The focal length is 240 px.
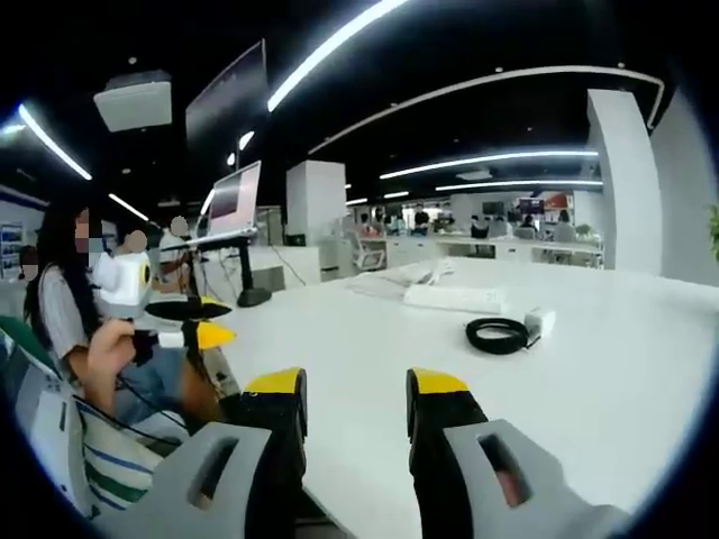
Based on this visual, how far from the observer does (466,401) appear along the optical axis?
0.074 metres

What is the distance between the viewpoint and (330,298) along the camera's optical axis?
0.568m

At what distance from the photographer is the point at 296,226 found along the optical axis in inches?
191.70

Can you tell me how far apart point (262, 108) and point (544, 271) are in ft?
4.289

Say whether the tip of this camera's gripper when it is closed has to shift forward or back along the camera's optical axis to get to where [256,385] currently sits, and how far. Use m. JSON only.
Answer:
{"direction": "back", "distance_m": 0.043}

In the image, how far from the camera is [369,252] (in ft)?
11.055

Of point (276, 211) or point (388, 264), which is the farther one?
point (276, 211)

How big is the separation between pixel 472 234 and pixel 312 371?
3227 millimetres

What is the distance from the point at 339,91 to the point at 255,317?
3.200 m

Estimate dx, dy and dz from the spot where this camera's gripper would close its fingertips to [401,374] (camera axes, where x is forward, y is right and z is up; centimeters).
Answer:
(11.4, 3.8, -6.0)

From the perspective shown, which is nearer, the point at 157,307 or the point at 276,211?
the point at 157,307

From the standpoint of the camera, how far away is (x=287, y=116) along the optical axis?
9.810 ft

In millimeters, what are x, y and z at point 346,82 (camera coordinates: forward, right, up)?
(2302, -132, 2348)

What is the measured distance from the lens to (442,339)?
318 millimetres

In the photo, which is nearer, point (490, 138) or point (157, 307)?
point (157, 307)

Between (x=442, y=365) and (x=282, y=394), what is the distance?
222 millimetres

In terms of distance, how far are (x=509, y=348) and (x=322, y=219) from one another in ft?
15.203

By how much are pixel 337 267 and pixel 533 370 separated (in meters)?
4.327

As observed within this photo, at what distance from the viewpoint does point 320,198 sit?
4.628m

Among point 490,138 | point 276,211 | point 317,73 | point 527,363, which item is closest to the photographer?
point 527,363

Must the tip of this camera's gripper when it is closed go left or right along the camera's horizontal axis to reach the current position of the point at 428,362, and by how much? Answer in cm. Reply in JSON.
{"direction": "right", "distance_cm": 7.5}

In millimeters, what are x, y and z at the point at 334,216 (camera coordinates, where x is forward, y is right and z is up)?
(4782, -469, 1100)

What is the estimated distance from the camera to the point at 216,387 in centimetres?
20.3

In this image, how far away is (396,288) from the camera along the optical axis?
2.066 ft

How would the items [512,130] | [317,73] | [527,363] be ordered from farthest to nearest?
1. [512,130]
2. [317,73]
3. [527,363]

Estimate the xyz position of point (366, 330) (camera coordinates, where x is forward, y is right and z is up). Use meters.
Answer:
(0.370, 0.015, -0.097)

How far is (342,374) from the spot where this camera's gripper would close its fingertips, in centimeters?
13.7
